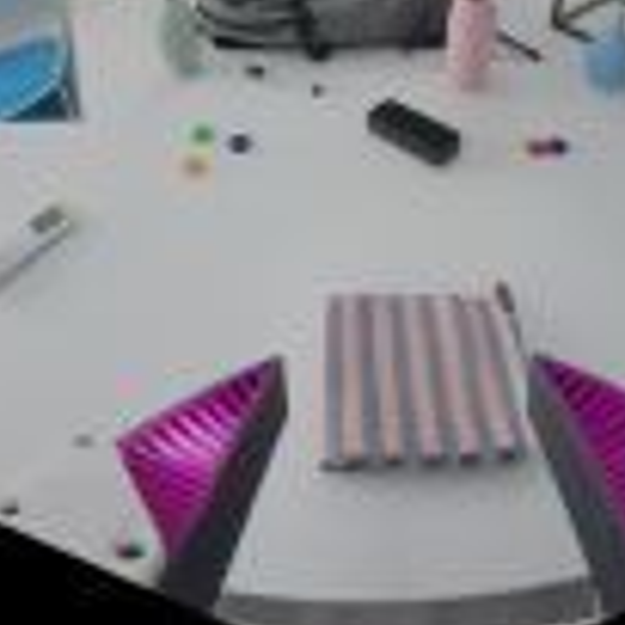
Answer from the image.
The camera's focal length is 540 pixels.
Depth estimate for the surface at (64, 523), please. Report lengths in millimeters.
84mm.
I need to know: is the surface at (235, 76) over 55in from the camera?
No.
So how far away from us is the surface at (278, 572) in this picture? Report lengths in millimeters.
399mm.
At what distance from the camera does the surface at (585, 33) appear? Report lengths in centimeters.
84.4cm.
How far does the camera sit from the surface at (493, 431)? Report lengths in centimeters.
43.4cm.
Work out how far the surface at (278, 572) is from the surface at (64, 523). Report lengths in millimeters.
359mm.
